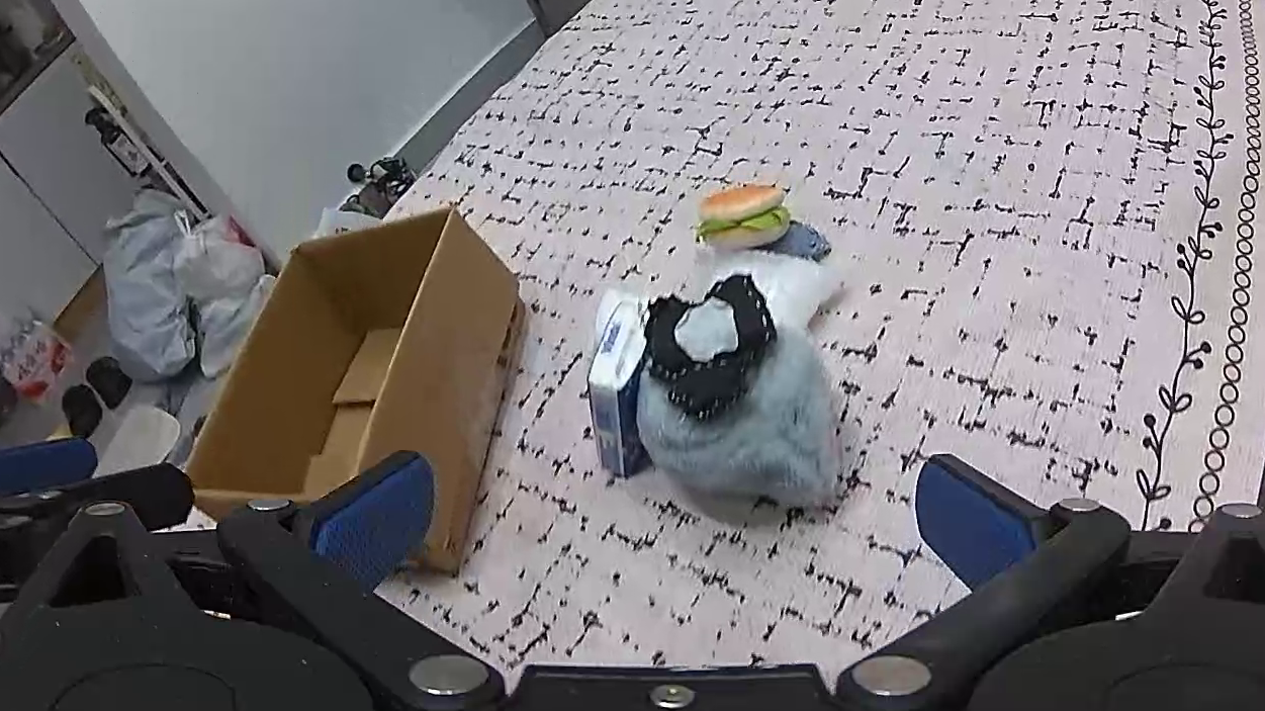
In camera coordinates, the hamburger plush at <737, 217> has a depth of 39 cm.
The real width of the hamburger plush at <737, 217> is roughly 5 cm.
The distance between the lens and the cardboard box at <355, 368> is 52 cm.
